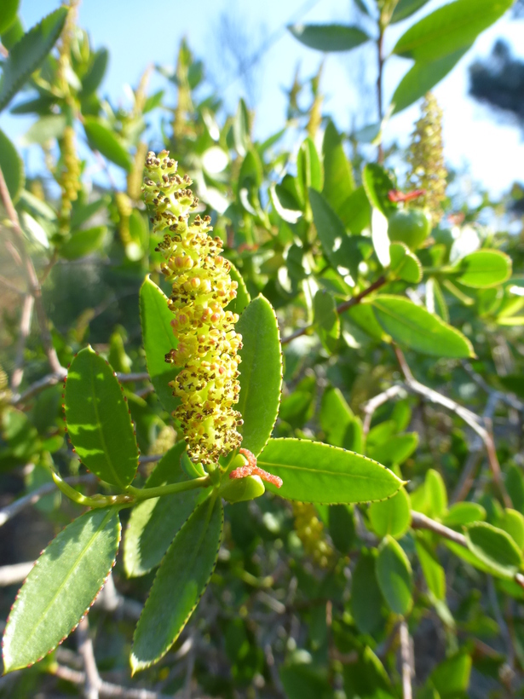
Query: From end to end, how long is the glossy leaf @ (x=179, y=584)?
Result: 2.8 centimeters
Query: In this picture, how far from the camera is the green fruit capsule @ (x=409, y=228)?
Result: 13.3 centimeters
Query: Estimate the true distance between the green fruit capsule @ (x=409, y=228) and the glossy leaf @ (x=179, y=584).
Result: 8.3 centimeters
